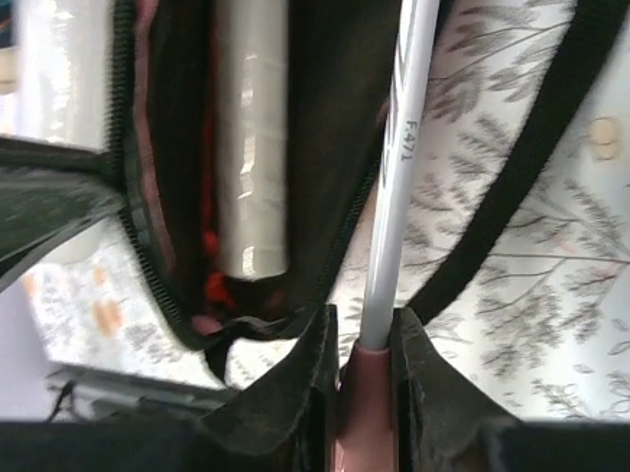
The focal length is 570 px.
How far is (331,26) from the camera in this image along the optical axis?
0.661ft

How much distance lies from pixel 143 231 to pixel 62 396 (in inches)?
27.61

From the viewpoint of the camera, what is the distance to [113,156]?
0.161 meters

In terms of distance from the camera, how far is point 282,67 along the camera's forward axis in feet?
0.633

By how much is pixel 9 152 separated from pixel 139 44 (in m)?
0.044

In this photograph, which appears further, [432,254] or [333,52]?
[432,254]

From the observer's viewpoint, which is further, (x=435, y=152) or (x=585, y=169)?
(x=435, y=152)

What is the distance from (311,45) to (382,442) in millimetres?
143

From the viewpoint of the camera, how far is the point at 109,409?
2.042 ft

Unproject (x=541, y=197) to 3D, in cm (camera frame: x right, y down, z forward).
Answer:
(7.9, -1.4, 19.2)

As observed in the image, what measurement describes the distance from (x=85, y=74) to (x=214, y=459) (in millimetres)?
366

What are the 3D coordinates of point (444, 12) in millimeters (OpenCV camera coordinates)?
(46, -80, 200)

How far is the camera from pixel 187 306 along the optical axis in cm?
18.0

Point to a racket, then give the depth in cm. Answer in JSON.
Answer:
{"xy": [403, 171], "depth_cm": 12.0}

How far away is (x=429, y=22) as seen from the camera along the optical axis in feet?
0.365

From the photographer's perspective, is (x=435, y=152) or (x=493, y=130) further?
(x=435, y=152)

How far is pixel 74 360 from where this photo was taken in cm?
69.8

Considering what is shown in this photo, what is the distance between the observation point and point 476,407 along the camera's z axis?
7.8cm
